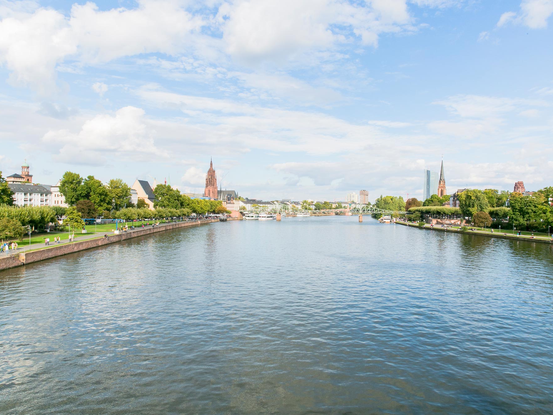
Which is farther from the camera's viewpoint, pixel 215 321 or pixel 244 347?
pixel 215 321

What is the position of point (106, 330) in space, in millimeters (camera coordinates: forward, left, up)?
(21181, 9927, -7226)

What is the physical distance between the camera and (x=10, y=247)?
4533cm

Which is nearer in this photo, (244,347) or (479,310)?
(244,347)

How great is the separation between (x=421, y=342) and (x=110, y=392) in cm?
1538

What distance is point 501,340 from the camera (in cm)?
1983

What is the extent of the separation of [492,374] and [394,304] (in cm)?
1099

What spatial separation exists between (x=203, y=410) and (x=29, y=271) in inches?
1379

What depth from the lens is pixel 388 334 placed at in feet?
67.7

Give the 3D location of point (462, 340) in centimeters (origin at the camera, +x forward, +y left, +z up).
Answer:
(1981, -1036, -742)

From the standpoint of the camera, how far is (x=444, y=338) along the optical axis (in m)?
20.1

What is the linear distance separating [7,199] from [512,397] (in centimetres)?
9212

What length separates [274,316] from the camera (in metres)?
23.8

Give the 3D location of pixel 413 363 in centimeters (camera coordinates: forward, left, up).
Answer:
(1697, -655, -742)

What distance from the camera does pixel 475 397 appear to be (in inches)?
554

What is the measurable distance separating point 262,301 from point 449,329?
42.7 feet

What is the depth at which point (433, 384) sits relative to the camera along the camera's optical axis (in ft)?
49.4

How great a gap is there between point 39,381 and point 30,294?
17.0 meters

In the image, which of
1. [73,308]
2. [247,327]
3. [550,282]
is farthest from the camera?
[550,282]

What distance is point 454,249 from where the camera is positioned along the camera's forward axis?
63.9 meters

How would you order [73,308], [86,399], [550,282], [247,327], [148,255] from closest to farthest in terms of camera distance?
[86,399], [247,327], [73,308], [550,282], [148,255]

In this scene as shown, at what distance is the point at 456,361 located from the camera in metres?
17.1

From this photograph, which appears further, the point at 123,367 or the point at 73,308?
the point at 73,308
